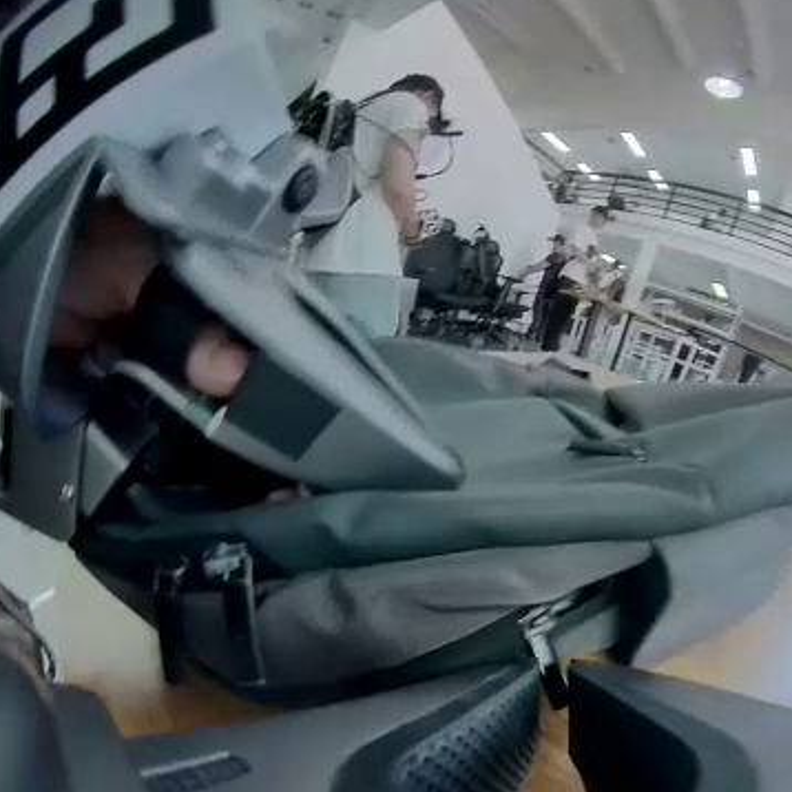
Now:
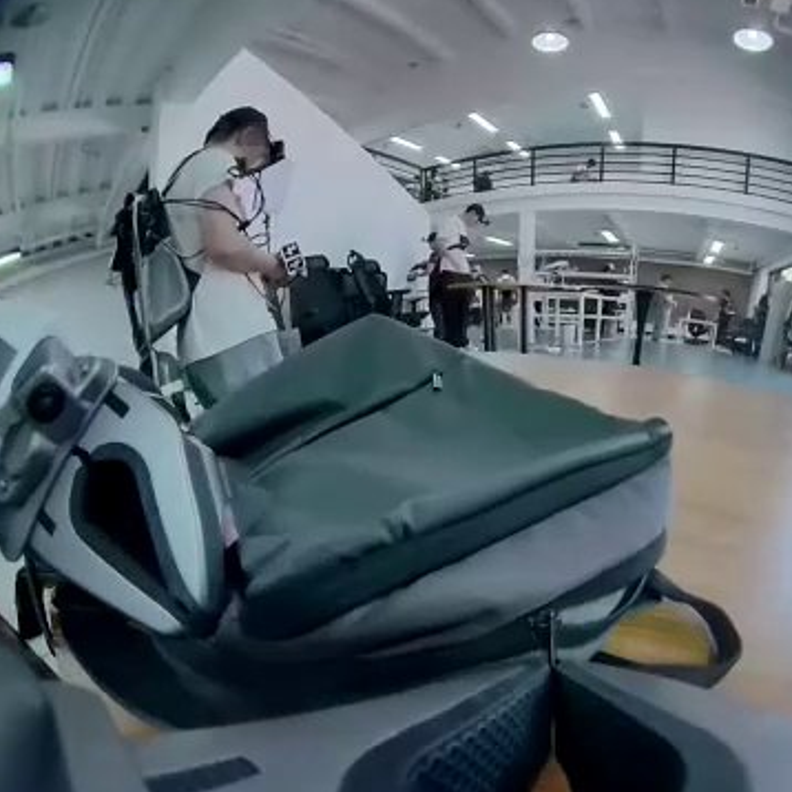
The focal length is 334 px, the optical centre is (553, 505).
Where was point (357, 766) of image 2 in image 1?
on the gripper
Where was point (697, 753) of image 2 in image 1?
on the gripper
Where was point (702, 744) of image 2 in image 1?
on the gripper
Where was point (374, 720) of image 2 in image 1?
on the gripper
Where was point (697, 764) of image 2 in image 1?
on the gripper
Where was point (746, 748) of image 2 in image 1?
on the gripper
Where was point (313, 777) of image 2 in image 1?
on the gripper
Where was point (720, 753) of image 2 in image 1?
on the gripper
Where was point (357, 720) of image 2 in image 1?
on the gripper
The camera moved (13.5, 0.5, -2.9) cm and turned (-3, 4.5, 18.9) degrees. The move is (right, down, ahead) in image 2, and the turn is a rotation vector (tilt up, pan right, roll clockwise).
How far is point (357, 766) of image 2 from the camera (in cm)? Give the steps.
Match in image 1: it moves with the camera, so can't triangulate
Estimated depth ≈ 4.6 cm
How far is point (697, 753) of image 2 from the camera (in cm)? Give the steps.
Match in image 1: it moves with the camera, so can't triangulate
Estimated depth ≈ 5.4 cm
